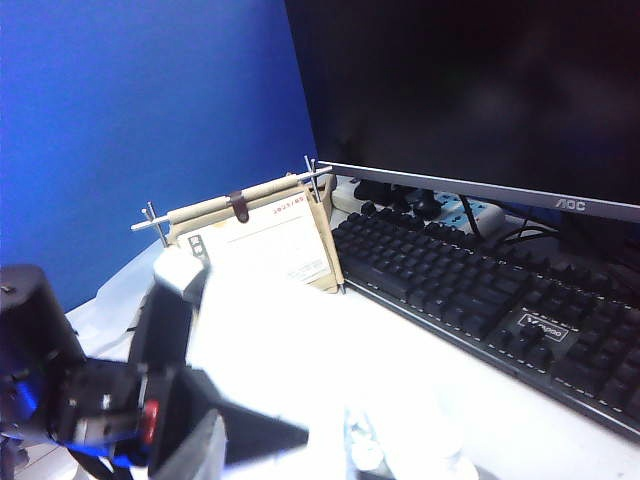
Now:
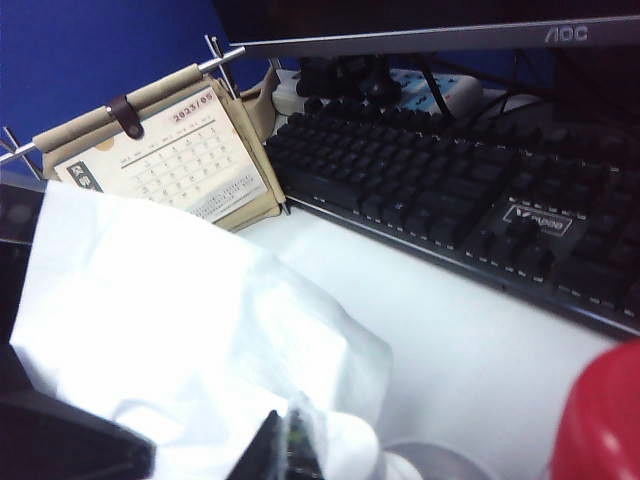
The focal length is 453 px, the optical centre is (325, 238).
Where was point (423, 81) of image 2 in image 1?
[459, 203]
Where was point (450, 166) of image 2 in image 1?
[479, 277]
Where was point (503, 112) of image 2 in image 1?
[520, 237]
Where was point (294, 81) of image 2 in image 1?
[352, 185]
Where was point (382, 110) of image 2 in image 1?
[426, 222]
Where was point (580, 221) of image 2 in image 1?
[574, 332]
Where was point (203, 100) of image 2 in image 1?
[296, 201]
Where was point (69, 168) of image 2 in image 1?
[189, 238]
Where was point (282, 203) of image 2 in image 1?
[340, 284]
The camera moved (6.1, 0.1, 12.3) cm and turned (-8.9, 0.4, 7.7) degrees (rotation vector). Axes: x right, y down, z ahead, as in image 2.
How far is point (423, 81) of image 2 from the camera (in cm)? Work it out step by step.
Match in image 1: (459, 203)
Lens distortion: small
Corrected for the turn = (459, 203) rotated by (8.9, -0.4, -7.7) degrees = (448, 113)
Parallax in y = 113 − 81 = 32 px
Pixels from centre = 113 − 238 = -125 px
Depth = (focal length × move down − pixels from centre × move ahead) ÷ parallax = (453 × 0.1 − (-125) × 12.3) ÷ 32 = (45.3 − (-1537.5)) ÷ 32 = 1582.8 ÷ 32 = 49.5 cm
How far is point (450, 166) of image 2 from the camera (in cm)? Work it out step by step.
Match in image 1: (479, 277)
Lens distortion: small
Corrected for the turn = (479, 277) rotated by (8.9, -0.4, -7.7) degrees = (475, 186)
Parallax in x = 475 − 450 = 25 px
Pixels from centre = 475 − 325 = 150 px
Depth = (focal length × move right − pixels from centre × move ahead) ÷ parallax = (453 × 6.1 − 150 × 12.3) ÷ 25 = (2763.3 − 1845) ÷ 25 = 918.3 ÷ 25 = 36.7 cm
